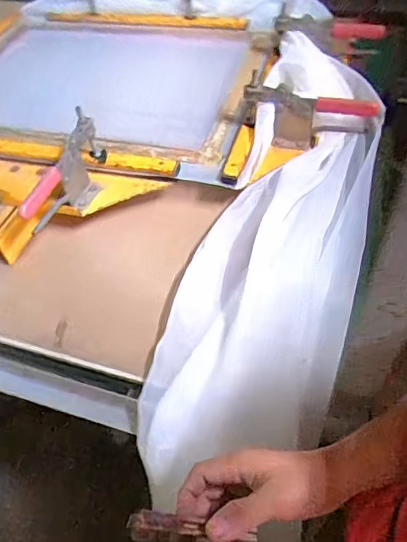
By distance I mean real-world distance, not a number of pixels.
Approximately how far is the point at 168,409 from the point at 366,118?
0.57 metres

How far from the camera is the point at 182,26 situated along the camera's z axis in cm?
115.0

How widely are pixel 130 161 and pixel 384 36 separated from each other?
629mm

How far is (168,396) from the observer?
1.976 feet

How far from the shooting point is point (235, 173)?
774mm

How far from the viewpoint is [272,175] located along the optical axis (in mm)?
806

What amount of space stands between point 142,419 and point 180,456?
0.07 meters

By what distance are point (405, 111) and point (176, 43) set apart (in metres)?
0.57

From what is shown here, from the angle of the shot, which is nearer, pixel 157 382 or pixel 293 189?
pixel 157 382

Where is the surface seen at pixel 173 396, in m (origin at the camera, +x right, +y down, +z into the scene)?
(-0.040, 0.165, 0.599)

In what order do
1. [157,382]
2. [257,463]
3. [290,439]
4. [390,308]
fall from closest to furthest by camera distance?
1. [390,308]
2. [257,463]
3. [290,439]
4. [157,382]

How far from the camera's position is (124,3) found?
1.16 meters

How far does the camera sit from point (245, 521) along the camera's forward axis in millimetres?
341

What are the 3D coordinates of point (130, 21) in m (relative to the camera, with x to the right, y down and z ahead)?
(-0.196, -0.669, 1.201)

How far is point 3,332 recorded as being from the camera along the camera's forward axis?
28.90 inches

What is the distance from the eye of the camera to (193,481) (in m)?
0.39

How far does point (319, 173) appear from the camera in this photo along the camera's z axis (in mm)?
772

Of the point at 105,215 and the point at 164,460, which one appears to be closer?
the point at 164,460

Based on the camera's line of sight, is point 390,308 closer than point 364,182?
Yes

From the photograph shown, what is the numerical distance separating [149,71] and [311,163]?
1.980 feet

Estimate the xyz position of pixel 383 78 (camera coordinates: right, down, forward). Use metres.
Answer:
(0.336, -0.359, 0.839)

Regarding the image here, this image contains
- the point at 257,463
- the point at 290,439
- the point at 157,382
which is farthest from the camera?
the point at 157,382

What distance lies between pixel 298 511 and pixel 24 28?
1.38 m
